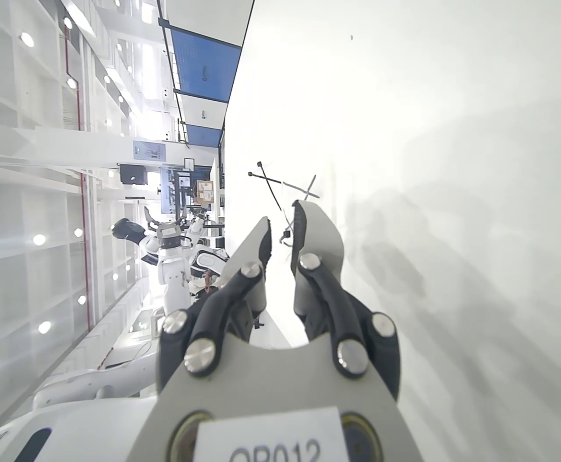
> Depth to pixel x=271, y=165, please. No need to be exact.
13 in
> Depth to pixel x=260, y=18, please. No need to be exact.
13 in
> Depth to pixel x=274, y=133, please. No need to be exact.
12 in
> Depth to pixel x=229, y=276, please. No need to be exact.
3 in
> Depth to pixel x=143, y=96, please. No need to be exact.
170 in
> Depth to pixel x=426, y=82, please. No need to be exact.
4 in
